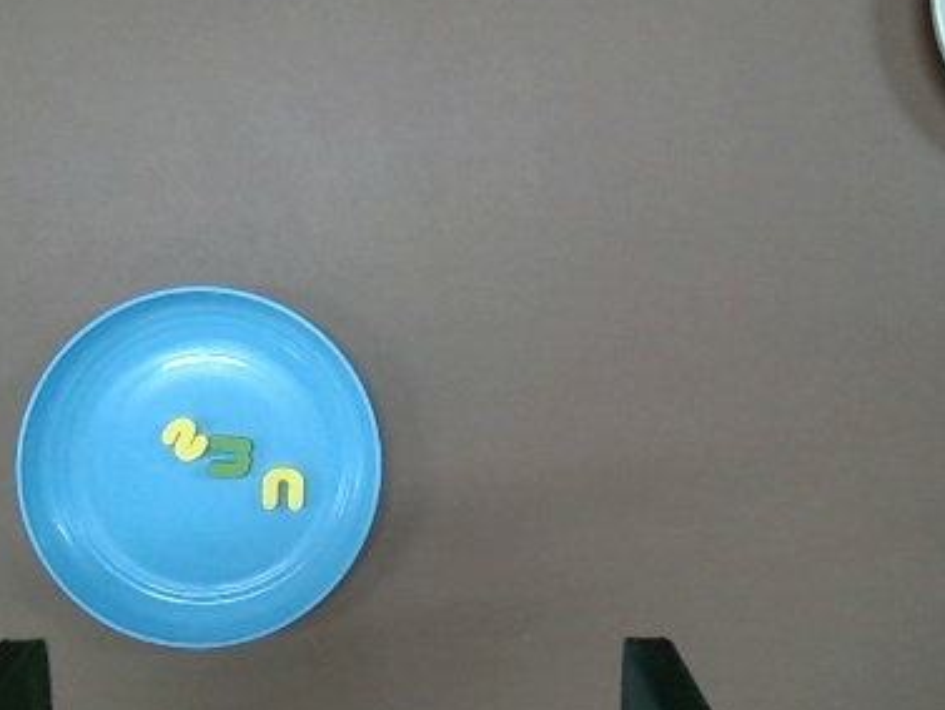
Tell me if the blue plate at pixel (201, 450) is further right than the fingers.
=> No.
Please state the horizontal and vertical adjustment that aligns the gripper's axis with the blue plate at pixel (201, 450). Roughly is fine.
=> Left 0.10 metres and down 0.06 metres.
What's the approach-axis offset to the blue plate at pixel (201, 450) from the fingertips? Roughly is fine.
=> About 0.38 metres.
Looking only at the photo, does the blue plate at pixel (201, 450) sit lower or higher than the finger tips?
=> Higher.
